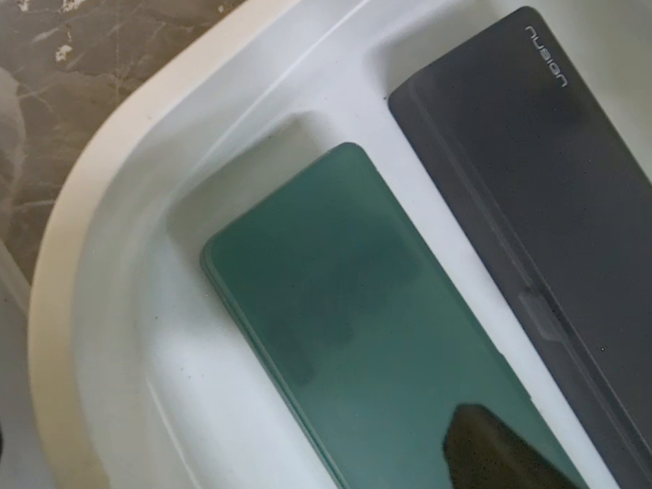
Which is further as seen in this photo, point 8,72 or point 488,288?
point 488,288

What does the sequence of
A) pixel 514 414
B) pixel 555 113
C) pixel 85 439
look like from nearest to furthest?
pixel 85 439 → pixel 514 414 → pixel 555 113

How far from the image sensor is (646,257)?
224 millimetres

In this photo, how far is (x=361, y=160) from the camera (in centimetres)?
18.0

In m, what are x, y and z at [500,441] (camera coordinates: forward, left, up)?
(0.091, -0.026, -0.029)

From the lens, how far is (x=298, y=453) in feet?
0.611

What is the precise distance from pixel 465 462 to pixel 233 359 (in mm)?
97

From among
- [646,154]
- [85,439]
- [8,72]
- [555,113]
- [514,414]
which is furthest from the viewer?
[646,154]

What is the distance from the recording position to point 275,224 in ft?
0.547

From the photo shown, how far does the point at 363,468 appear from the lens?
0.173m

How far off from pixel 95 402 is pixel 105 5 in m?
0.147

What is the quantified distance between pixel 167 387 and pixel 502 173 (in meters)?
0.147

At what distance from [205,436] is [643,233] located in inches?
7.32

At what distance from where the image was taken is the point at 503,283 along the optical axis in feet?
0.721

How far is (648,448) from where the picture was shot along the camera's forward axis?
21.7 centimetres

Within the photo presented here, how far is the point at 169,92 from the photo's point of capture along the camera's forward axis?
99 millimetres

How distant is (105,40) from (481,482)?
0.570ft

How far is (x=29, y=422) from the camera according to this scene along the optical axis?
5.09 inches

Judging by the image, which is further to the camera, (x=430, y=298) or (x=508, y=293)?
(x=508, y=293)

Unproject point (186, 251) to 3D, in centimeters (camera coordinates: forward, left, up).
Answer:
(17.4, 5.3, -0.2)

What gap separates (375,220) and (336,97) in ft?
0.186

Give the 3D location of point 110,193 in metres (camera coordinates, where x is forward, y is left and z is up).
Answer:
(0.095, 0.046, 0.010)

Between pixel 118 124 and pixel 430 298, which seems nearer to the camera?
pixel 118 124
